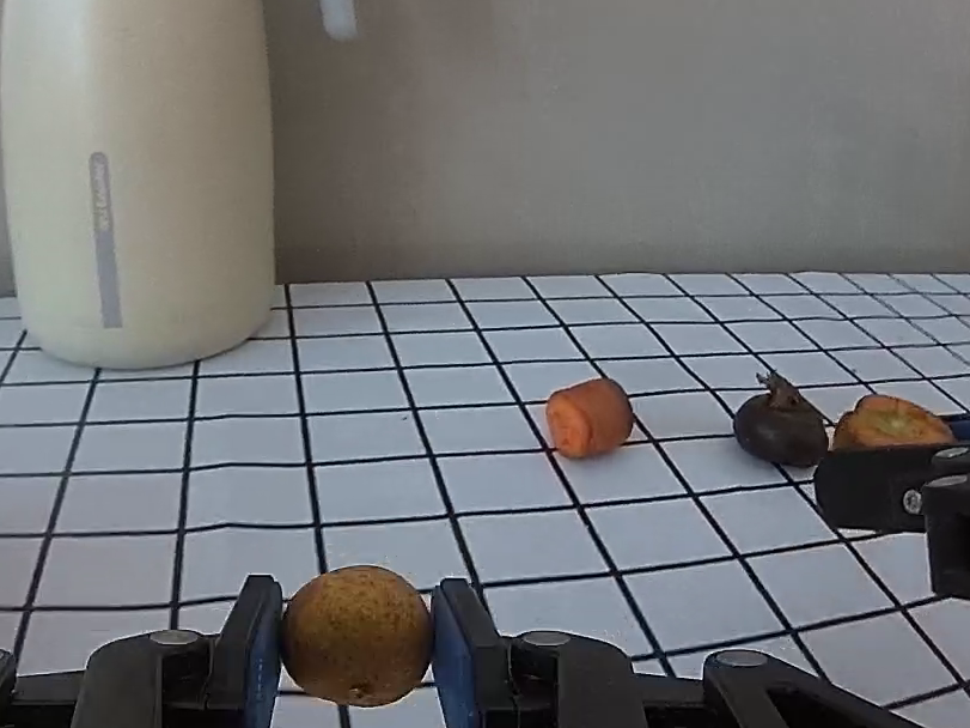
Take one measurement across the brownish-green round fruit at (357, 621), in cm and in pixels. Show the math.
Physical size ≈ 2.3 cm
Edge pixels: (357, 566), (357, 705)
Size in pixels = 705 - 566 = 139 px
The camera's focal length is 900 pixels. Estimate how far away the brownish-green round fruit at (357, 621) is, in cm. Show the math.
Distance = focal length · physical size / size in pixels = 900 · 2.3 / 139 = 14.9 cm
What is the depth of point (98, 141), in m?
0.363
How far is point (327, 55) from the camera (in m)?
0.494
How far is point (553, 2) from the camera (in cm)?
49.4
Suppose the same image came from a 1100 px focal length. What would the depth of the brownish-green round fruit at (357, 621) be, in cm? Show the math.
Distance = focal length · physical size / size in pixels = 1100 · 2.3 / 139 = 18.2 cm
